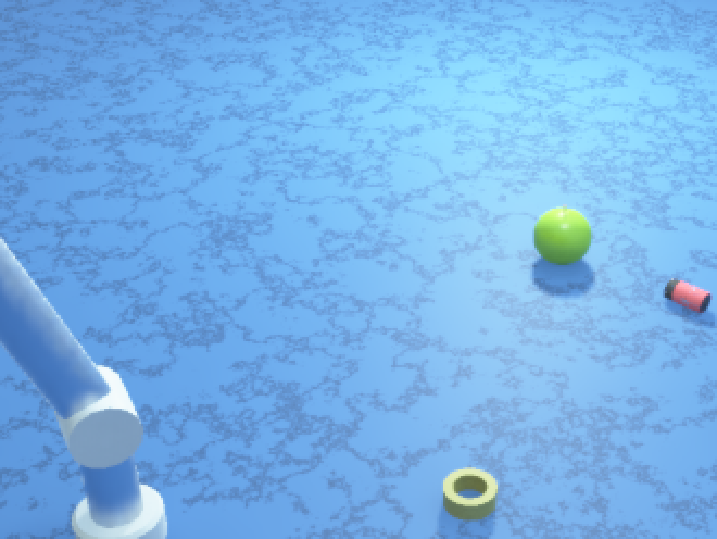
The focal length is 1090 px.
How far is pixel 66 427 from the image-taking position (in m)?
0.878

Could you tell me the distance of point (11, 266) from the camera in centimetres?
80.7

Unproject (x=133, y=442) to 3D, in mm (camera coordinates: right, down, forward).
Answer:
(-179, 140, 897)

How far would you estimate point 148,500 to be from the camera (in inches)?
38.17

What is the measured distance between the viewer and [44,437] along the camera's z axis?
3.629ft

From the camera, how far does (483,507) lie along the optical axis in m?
0.971

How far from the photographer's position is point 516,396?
113.0 centimetres

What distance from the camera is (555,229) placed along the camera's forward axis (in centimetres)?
131.7

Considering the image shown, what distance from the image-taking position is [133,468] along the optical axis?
0.933m

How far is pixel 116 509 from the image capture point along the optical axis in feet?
3.063
